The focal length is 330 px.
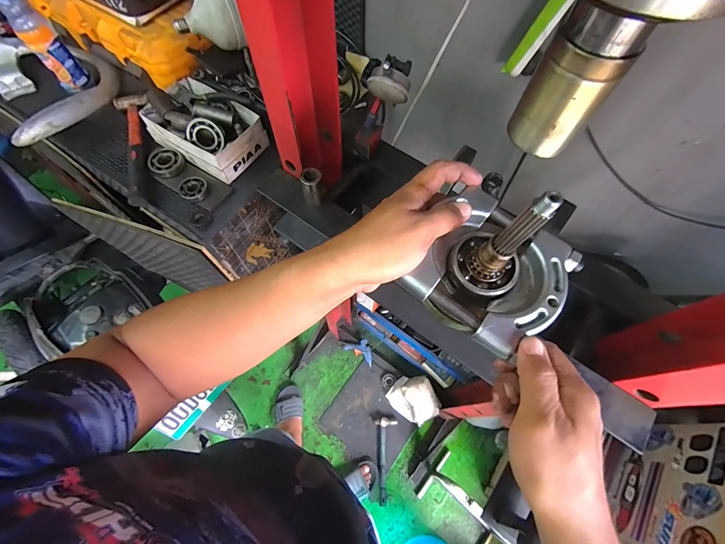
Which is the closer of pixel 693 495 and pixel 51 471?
pixel 51 471

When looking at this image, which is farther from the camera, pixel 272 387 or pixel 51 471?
pixel 272 387

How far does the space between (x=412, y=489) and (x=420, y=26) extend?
145.6 cm

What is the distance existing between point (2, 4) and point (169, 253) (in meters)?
0.544

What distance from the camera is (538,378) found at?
0.236m

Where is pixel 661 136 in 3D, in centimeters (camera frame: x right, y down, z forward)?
(51.3, -23.2, 56.3)

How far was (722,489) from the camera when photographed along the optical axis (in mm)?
509

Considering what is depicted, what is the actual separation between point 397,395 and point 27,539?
1.274 metres

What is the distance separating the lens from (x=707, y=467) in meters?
0.552

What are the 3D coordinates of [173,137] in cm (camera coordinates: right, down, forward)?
(-37.4, -26.7, 65.1)

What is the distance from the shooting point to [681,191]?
0.595 metres

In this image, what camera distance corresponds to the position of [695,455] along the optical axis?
0.580 metres

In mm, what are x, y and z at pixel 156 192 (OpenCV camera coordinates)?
(-428, -165, 681)

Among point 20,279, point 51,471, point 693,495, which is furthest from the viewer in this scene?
point 20,279

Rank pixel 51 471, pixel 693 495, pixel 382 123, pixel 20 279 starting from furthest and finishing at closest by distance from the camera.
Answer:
1. pixel 20 279
2. pixel 382 123
3. pixel 693 495
4. pixel 51 471

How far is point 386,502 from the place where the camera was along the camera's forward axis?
4.057ft

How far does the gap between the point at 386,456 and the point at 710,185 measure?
1.241 meters

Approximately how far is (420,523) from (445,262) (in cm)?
131.5

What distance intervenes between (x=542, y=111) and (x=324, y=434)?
136.2 cm

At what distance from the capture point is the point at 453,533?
3.941 ft

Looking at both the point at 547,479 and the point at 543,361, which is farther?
the point at 543,361

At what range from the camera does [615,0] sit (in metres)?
0.170

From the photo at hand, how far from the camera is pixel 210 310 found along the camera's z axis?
0.958 feet
